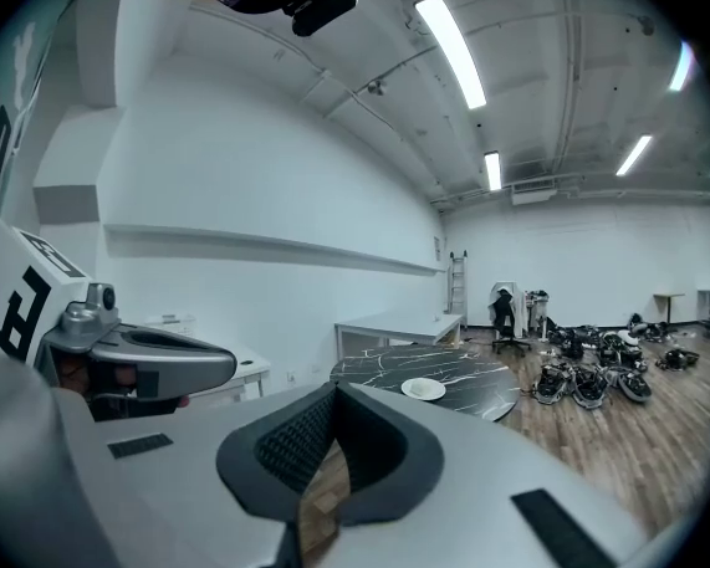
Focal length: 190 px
Find the depth of the point at x=376, y=257.
7.6 feet
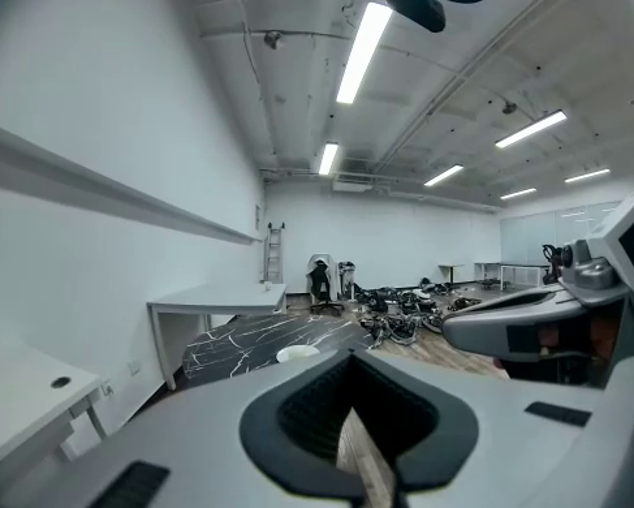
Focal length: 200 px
Find the depth of the point at x=404, y=159.
14.4 feet
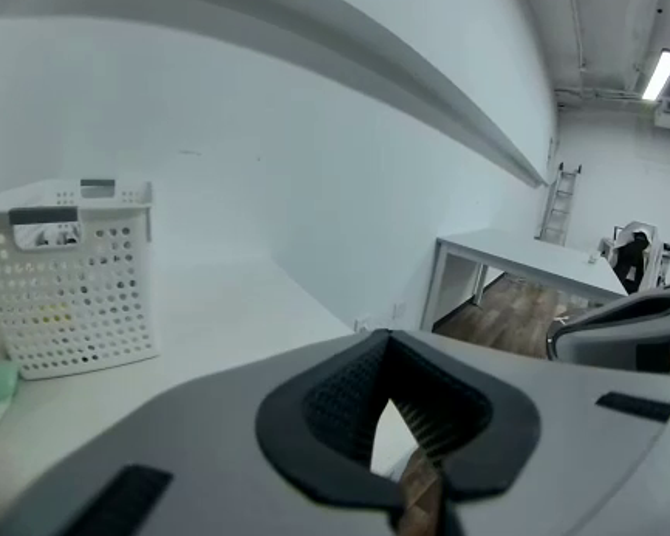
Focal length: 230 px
Find the depth of the point at x=259, y=256.
2.3 feet
